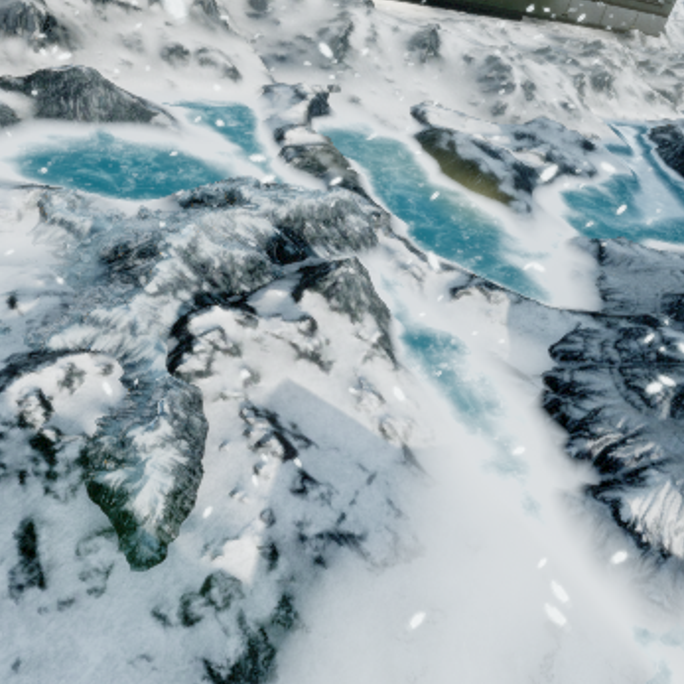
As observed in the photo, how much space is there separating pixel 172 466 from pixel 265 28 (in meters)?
10.8

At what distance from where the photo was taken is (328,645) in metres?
3.83

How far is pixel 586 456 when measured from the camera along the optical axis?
210 inches

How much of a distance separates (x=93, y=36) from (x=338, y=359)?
764 centimetres

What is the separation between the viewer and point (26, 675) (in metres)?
3.34

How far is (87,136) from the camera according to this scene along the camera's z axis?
829 centimetres

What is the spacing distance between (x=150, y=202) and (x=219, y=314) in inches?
107

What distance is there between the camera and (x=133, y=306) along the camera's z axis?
16.9 feet

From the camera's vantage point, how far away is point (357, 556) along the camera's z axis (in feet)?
13.9

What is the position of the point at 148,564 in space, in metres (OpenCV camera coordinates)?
(-1.07, 1.22, 3.81)

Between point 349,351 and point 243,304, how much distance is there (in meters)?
1.00

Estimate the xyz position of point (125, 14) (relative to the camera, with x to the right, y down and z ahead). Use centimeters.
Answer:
(-357, -546, 1023)

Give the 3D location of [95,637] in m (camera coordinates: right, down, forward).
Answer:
(-1.24, 1.48, 3.52)

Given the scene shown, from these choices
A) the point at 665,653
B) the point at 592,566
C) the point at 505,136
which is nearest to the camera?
the point at 665,653

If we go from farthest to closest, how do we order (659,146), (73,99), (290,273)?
1. (659,146)
2. (73,99)
3. (290,273)

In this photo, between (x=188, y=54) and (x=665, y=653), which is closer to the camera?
(x=665, y=653)

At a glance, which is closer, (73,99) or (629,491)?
(629,491)

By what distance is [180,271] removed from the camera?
5.54 m

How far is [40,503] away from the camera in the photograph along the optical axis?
394cm

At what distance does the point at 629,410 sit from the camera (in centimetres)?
553

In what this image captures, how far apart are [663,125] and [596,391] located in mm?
13504

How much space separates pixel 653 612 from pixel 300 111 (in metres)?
8.53
